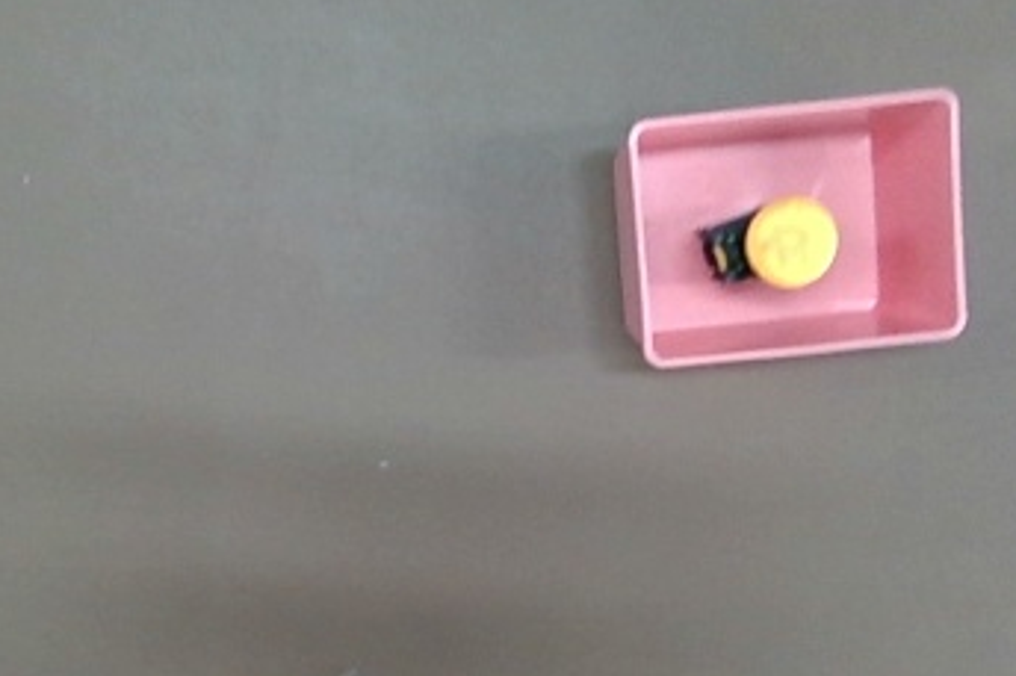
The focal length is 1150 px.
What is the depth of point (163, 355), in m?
0.581
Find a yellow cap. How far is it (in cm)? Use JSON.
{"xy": [793, 240], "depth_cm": 49.1}
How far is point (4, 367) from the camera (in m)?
0.582
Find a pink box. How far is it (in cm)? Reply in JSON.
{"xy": [875, 157], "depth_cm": 56.1}
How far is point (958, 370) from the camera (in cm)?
58.0
